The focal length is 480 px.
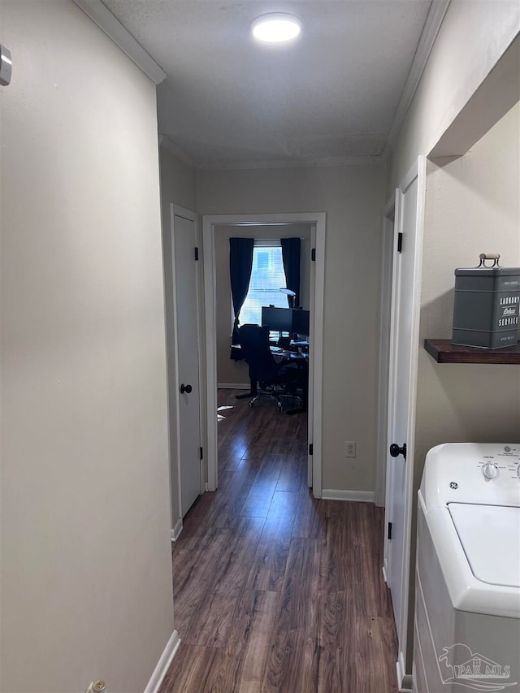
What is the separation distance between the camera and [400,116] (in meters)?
2.27

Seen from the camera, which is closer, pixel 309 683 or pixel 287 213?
pixel 309 683

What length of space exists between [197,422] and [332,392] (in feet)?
3.29

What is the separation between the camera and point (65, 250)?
122 centimetres

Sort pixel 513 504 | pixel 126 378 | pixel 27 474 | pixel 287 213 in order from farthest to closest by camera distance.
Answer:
pixel 287 213, pixel 126 378, pixel 513 504, pixel 27 474

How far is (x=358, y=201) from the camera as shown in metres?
3.24

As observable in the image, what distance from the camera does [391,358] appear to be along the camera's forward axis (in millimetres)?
2508

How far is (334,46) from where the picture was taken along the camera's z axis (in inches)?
63.6

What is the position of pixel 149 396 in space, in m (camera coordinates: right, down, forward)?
(-0.42, 0.19, 1.80)

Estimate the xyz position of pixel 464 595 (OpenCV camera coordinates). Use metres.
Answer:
(0.44, 0.53, 1.02)

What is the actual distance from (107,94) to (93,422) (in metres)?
0.99

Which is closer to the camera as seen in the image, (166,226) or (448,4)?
(448,4)

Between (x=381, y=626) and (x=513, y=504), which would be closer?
(x=513, y=504)

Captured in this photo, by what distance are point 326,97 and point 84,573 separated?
6.73ft

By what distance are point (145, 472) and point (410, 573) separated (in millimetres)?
1080

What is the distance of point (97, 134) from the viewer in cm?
139

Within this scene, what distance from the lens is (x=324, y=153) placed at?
3.07 meters

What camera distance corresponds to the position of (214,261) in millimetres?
3525

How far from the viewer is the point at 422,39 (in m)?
1.55

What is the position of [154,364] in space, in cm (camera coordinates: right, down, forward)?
(-41, 7, 185)

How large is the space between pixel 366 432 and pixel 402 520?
1453 millimetres

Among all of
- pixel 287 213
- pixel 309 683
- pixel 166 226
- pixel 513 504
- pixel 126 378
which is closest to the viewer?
pixel 513 504

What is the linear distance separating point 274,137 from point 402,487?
197cm
